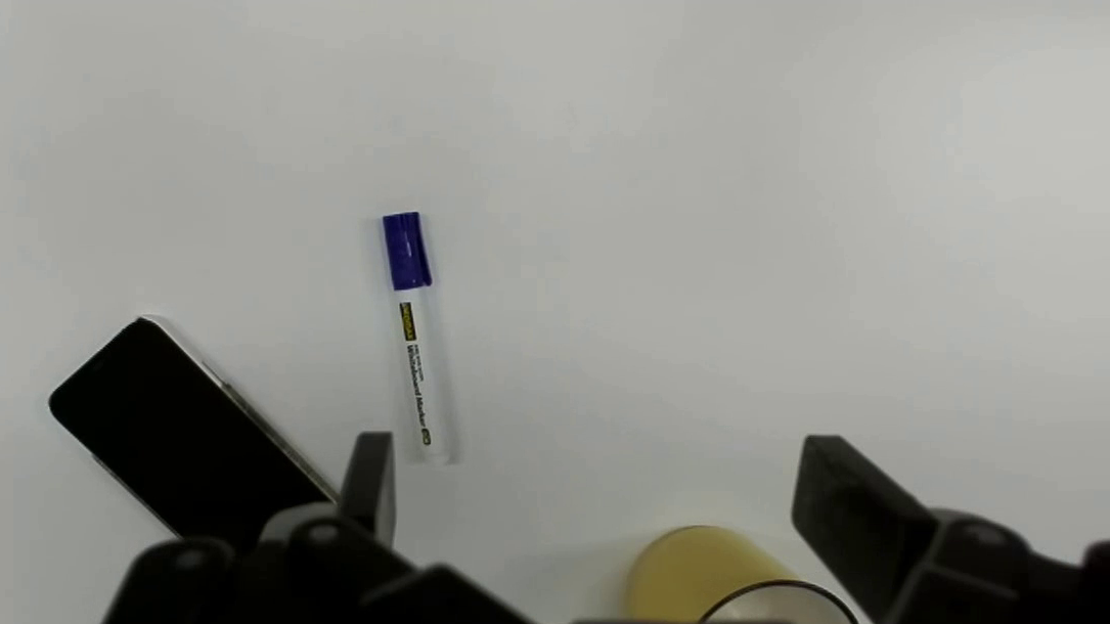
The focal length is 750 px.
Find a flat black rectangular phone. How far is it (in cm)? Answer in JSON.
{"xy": [179, 431], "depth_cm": 38.0}
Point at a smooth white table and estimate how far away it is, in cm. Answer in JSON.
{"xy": [927, 256], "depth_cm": 41.1}
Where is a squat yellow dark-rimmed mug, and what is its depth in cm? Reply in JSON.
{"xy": [692, 573], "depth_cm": 37.8}
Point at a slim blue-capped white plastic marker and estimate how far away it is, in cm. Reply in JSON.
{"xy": [417, 342], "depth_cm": 37.8}
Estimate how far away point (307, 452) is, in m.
0.40
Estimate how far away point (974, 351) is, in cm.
42.5
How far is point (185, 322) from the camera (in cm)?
37.8
